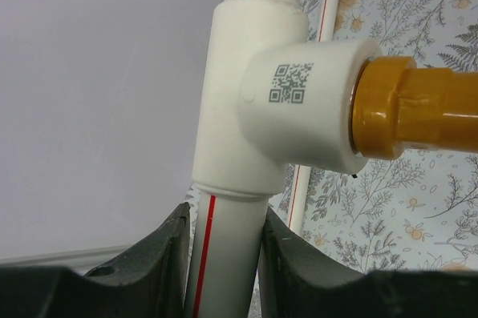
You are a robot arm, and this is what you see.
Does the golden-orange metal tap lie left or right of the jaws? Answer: right
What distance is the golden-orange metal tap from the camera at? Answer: about 7.6 cm
